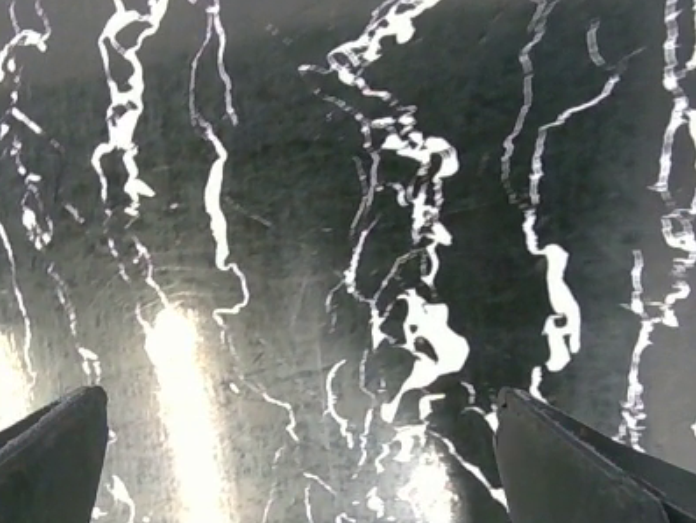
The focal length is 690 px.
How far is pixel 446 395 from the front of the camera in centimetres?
29.8

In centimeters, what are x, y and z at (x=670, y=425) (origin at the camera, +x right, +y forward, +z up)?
(13.3, 28.7, -6.8)

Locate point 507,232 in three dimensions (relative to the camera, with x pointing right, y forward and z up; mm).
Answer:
(65, 289, 11)

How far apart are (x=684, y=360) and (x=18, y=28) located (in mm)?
322

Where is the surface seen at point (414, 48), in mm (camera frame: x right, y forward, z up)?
(26, 288, 86)

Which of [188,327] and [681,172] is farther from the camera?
[188,327]

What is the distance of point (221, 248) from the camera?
0.30 metres

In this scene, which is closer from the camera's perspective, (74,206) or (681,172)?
(681,172)

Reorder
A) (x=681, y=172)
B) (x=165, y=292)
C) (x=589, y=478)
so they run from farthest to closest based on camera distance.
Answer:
(x=165, y=292), (x=681, y=172), (x=589, y=478)

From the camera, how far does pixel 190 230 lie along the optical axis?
30.7 cm

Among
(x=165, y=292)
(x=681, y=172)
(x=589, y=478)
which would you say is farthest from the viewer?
(x=165, y=292)

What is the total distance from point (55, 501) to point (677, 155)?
10.10 inches

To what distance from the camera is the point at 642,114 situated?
279 millimetres

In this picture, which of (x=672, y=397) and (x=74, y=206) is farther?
(x=74, y=206)

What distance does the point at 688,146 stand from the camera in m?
0.28

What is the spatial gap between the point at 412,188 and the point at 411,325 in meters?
0.06

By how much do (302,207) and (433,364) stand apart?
0.09 m

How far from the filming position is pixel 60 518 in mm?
117

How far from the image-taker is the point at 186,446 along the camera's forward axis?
0.32m

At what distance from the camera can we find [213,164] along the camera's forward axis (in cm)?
30.2

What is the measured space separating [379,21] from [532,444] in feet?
0.69

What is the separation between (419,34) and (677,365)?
17.1cm

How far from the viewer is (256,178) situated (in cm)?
30.1
